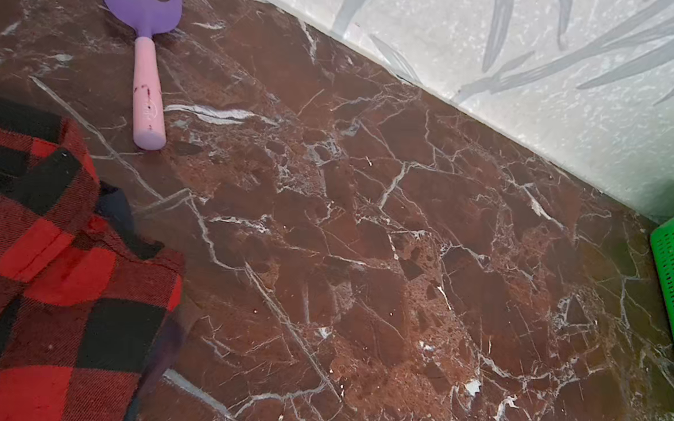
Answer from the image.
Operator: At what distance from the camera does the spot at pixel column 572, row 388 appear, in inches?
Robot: 17.7
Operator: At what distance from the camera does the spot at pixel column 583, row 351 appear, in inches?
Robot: 19.1
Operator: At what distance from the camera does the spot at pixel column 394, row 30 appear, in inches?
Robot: 21.9
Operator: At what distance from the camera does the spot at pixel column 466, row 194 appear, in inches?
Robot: 20.3
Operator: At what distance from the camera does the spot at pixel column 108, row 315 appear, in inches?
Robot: 8.0
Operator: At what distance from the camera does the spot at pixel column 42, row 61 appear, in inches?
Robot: 13.4
